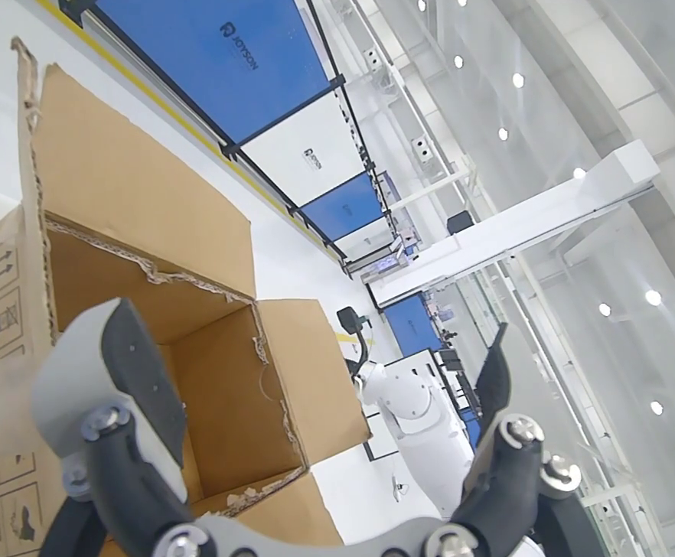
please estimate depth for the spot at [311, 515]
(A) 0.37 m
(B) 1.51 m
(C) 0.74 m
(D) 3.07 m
A
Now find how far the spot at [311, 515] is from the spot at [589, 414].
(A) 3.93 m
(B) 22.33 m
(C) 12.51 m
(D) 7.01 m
D
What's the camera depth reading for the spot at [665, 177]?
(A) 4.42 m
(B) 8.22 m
A
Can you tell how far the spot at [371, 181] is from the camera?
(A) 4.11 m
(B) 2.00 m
A
